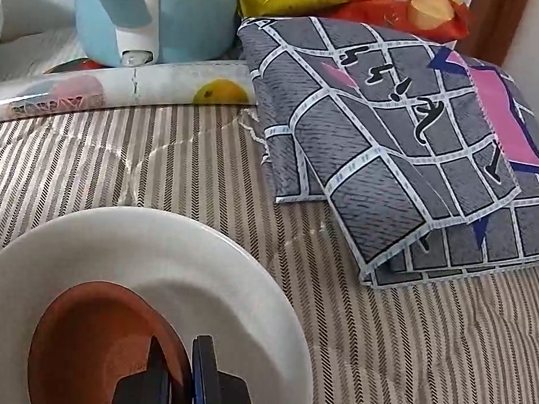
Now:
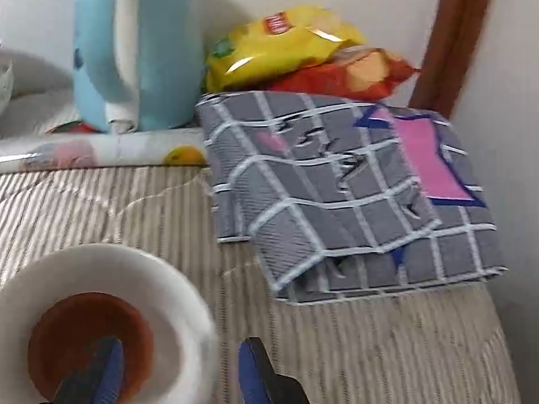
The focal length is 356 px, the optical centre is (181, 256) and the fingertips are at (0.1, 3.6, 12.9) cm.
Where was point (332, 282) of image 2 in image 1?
[417, 258]
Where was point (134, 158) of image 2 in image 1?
[155, 94]
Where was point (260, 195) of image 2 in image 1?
[339, 140]
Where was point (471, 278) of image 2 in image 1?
out of view
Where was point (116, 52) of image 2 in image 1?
out of view
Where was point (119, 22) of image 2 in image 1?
out of view
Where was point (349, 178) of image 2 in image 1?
[426, 129]
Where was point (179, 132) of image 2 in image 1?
[211, 64]
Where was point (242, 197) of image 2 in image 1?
[312, 142]
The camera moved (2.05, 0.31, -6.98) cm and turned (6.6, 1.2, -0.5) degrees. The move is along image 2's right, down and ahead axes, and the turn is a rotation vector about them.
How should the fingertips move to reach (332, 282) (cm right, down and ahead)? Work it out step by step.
In image 1: (417, 258)
Lens distortion: too large to triangulate
Depth ~ 24.2 cm
Right of the camera ~ 11.0 cm
Down from the camera ~ 1.9 cm
Offset = (right, down, depth) - fingertips = (11.0, 1.9, 24.2) - (0.1, 3.6, 12.9) = (10.9, -1.7, 11.3) cm
Between the fingers? no
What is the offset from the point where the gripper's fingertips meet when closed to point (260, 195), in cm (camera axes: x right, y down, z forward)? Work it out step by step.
In image 1: (339, 140)
Lens distortion: too large to triangulate
Depth ~ 22.7 cm
Right of the camera ~ 5.2 cm
Down from the camera ~ -4.0 cm
Offset = (right, down, depth) - fingertips = (5.2, -4.0, 22.7) - (0.1, 3.6, 12.9) = (5.1, -7.6, 9.8) cm
Between the fingers? no
